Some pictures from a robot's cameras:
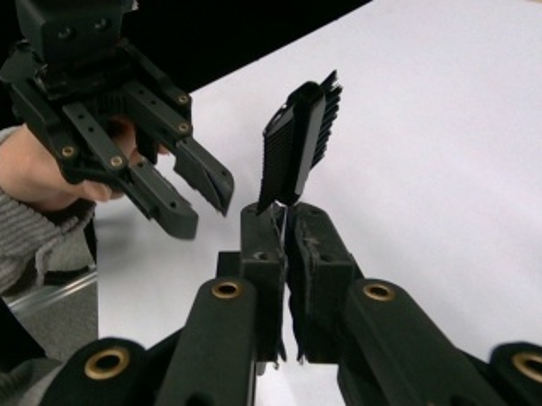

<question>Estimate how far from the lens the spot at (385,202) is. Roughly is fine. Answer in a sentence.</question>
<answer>It's roughly 11 inches from the lens.</answer>
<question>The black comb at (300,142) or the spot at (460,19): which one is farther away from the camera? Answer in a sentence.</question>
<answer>I think the spot at (460,19).</answer>
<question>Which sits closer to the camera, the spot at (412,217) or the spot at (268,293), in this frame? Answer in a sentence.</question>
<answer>I'd say the spot at (268,293).</answer>
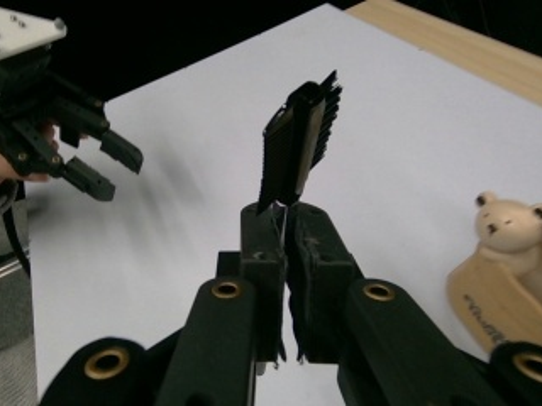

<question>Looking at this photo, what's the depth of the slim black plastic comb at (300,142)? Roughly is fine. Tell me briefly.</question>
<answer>3 inches.</answer>
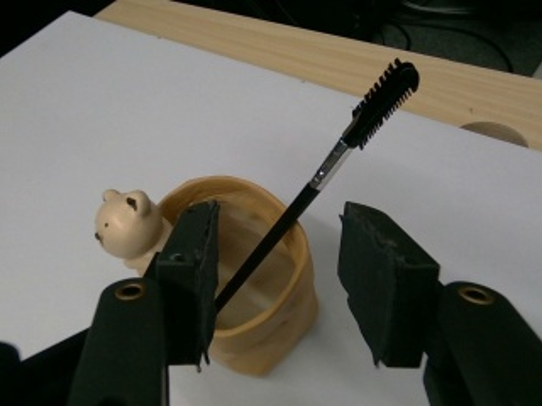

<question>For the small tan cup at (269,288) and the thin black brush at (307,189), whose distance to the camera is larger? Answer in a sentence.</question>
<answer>That's the small tan cup.</answer>
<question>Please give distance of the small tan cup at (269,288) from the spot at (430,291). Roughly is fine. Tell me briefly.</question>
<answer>About 5 inches apart.</answer>
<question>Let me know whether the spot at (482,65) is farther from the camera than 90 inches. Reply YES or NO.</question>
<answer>NO</answer>
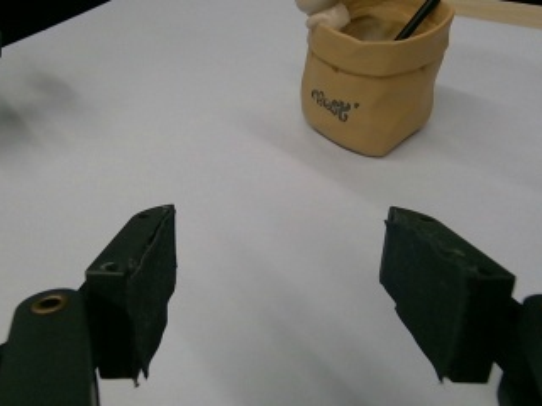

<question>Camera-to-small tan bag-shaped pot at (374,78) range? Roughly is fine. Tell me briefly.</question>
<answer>Somewhere near 8 inches.</answer>
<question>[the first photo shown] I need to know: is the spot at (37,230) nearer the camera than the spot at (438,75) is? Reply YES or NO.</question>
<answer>YES</answer>
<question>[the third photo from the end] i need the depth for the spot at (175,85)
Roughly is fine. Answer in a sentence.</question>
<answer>The camera is 20 inches from the spot at (175,85).</answer>
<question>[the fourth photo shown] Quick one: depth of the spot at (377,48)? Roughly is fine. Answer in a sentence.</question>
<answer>It's about 7 inches away.</answer>
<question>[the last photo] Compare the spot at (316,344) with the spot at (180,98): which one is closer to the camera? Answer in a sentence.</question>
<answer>The spot at (316,344) is closest.</answer>
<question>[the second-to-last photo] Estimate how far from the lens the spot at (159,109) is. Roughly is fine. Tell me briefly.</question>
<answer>Depth: 13 inches.</answer>
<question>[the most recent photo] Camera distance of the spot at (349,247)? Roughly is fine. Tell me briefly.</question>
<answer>Around 8 inches.</answer>
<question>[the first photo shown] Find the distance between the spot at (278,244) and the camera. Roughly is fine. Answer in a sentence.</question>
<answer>I'd say 3 inches.</answer>
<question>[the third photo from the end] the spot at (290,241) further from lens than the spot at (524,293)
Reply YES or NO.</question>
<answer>NO</answer>
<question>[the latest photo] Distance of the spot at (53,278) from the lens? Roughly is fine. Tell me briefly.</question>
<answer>8 inches from the camera.</answer>
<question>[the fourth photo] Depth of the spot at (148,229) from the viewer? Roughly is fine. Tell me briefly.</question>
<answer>3 inches or so.</answer>
